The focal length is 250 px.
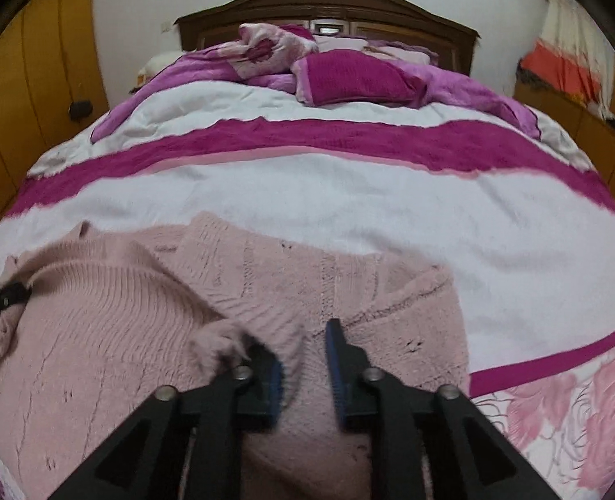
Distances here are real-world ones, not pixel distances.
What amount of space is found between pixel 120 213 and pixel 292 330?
8.46 inches

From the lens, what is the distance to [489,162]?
0.227 m

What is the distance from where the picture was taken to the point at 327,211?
0.181 meters

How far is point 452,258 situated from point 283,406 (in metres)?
0.134

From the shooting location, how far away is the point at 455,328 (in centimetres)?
10.5

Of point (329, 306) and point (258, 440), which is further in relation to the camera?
point (329, 306)

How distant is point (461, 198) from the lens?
191mm

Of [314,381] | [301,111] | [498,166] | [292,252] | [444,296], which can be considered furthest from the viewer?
[301,111]

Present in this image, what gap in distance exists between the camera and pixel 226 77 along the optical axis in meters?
0.465

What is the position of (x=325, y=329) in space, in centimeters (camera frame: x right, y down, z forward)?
(0.8, 3.7, 11.4)

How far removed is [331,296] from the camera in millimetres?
131

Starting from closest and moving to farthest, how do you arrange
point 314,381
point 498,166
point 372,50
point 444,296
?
point 314,381 → point 444,296 → point 498,166 → point 372,50

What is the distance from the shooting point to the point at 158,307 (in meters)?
0.121

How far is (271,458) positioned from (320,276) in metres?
0.097

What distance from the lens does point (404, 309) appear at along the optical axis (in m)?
0.118

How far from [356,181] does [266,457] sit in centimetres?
19.7

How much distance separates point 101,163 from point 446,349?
54.8cm

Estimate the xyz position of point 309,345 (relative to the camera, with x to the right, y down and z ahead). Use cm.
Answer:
(0.1, 4.4, 11.1)

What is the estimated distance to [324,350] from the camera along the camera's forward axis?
10.8 centimetres

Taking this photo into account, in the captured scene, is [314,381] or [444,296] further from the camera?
[444,296]

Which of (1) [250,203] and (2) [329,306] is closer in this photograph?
(2) [329,306]

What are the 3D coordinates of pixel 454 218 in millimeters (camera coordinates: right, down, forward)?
(114, -25, 171)

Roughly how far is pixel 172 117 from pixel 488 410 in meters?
0.600
